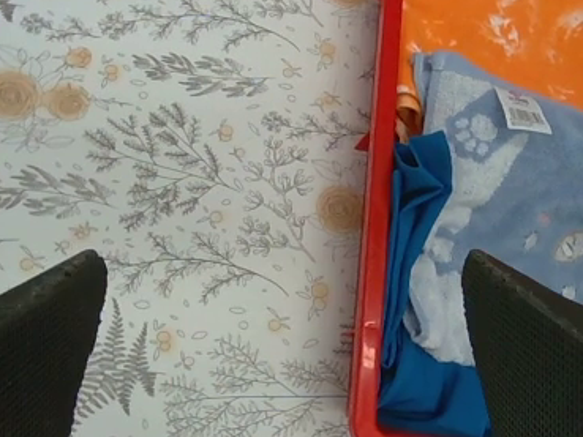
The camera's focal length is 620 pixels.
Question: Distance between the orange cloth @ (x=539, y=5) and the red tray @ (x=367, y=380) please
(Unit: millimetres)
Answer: 351 mm

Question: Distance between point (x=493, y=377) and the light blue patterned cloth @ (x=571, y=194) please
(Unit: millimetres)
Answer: 352 mm

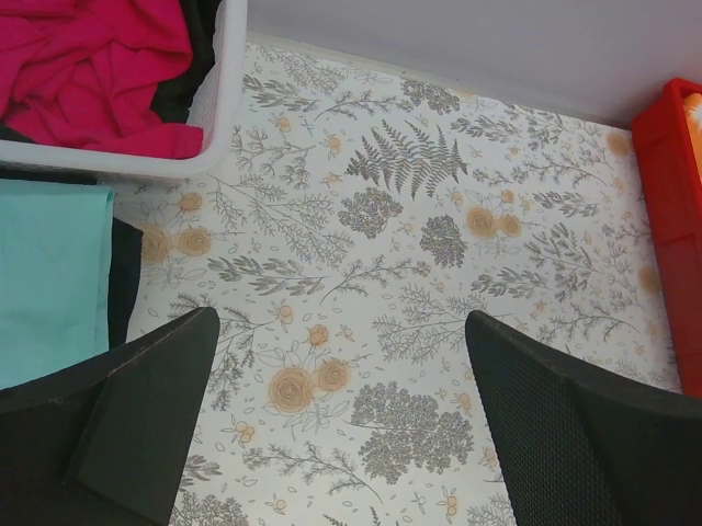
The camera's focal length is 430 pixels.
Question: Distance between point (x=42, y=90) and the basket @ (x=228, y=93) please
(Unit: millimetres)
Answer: 157 mm

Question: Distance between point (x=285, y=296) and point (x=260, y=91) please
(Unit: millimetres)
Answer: 223 mm

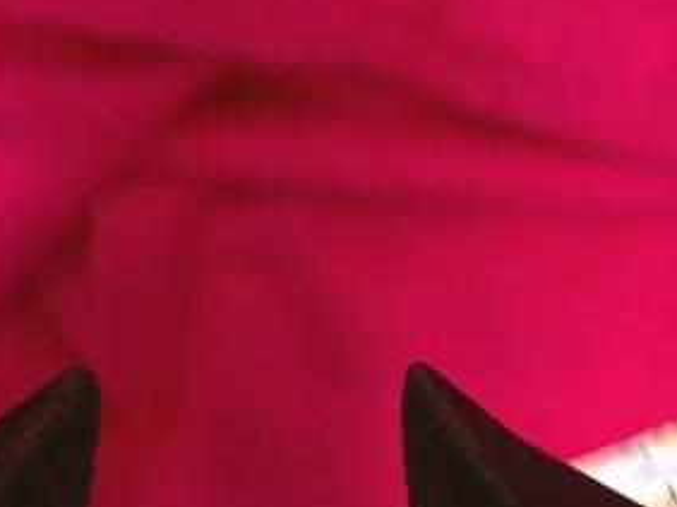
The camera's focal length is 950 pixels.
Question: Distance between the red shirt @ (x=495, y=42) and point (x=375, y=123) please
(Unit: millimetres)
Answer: 25 mm

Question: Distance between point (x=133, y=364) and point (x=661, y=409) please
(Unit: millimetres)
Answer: 104 mm

